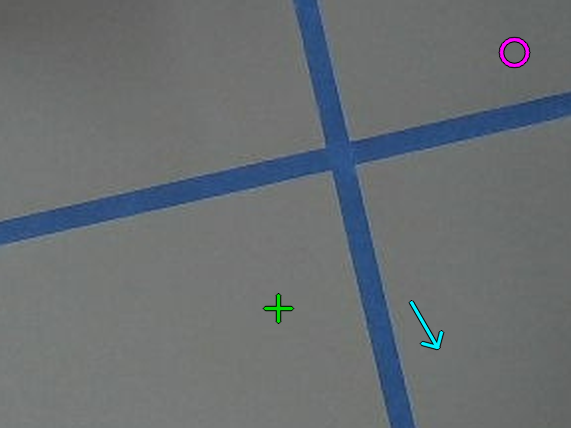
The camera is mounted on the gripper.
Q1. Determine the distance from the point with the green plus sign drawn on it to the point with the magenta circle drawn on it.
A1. 14cm

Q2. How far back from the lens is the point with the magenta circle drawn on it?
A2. 39cm

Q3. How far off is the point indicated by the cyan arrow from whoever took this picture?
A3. 38cm

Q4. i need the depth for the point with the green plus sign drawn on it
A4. 38cm

